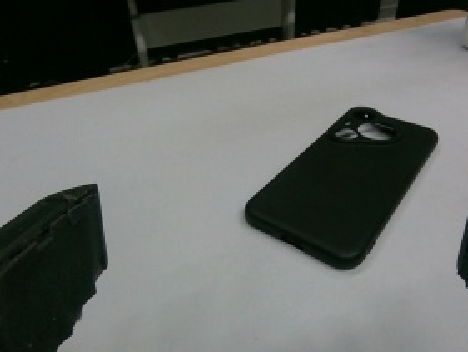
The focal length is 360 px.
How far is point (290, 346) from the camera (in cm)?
16.1
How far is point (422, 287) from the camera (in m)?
0.182
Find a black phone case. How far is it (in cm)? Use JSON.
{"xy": [325, 206], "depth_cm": 21.8}
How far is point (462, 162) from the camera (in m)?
0.263
